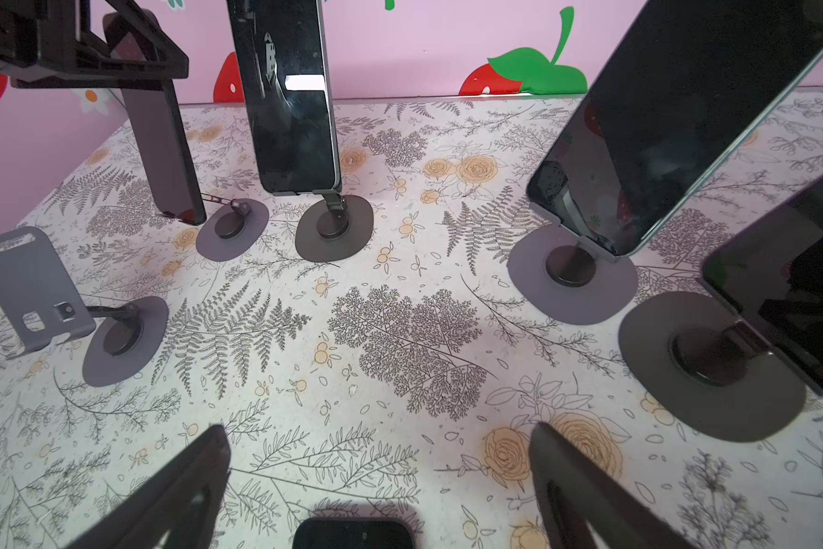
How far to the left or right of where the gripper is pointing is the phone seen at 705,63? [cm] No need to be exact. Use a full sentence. The lateral shift required before the jaws line up with the phone seen at 705,63 is 15 cm right.
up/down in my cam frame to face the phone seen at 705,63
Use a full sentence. Per the wrist feed, pointing the jaws at the phone seen at 705,63 needs a move up.
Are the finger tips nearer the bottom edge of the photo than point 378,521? No.
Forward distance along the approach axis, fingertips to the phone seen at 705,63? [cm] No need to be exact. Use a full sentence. Counting only the direction the gripper points, the phone seen at 705,63 is ahead of the jaw tips by 10 cm.
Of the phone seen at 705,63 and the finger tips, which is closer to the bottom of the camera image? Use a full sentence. The finger tips are nearer the bottom of the camera image than the phone seen at 705,63.
